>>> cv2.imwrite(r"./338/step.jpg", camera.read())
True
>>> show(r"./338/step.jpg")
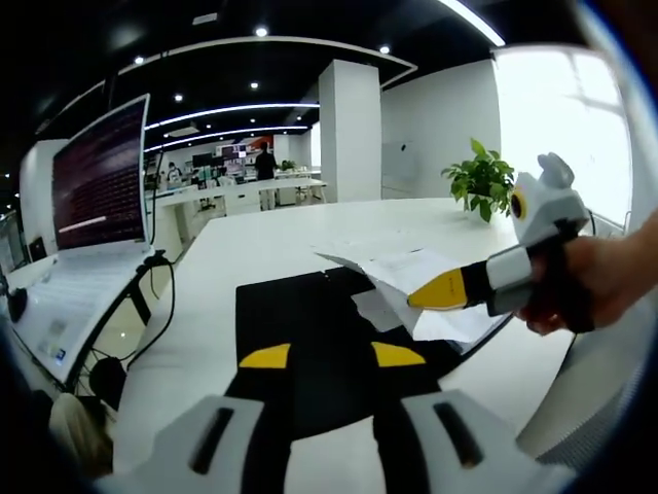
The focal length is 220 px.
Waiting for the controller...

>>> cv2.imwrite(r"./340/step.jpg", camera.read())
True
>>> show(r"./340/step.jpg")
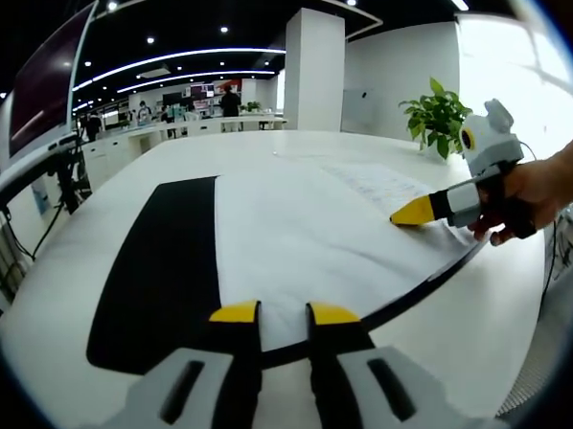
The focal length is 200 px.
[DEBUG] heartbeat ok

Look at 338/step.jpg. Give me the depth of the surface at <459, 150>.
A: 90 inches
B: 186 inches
A: 90 inches
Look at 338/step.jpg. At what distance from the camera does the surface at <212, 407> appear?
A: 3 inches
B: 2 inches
B: 2 inches
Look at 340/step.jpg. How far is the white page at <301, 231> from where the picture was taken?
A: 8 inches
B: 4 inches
A: 8 inches
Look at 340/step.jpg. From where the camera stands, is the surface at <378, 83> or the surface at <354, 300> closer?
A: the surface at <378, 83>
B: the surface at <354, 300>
B: the surface at <354, 300>
